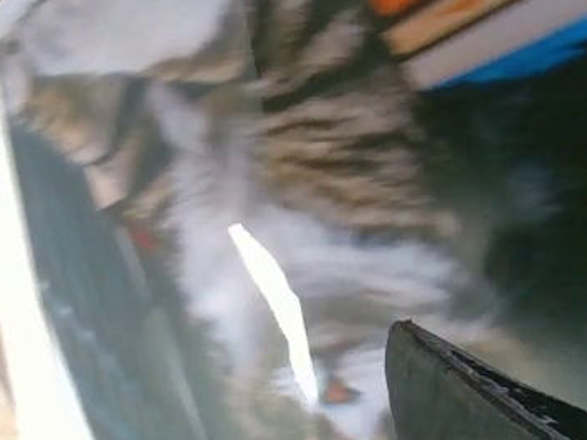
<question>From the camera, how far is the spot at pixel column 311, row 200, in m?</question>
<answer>Its depth is about 0.208 m.</answer>
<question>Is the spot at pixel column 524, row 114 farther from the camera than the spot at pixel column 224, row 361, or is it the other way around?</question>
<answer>That would be the spot at pixel column 224, row 361.</answer>
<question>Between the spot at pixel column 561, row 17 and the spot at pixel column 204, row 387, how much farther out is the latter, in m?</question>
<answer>The spot at pixel column 204, row 387 is 0.060 m farther back.</answer>
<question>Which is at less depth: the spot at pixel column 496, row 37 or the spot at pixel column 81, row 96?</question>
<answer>The closer one is the spot at pixel column 496, row 37.</answer>
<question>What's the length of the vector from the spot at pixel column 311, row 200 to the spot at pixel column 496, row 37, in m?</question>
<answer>I'd say 0.064 m.</answer>
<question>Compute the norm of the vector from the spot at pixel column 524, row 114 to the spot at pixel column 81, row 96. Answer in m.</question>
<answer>Around 0.139 m.</answer>
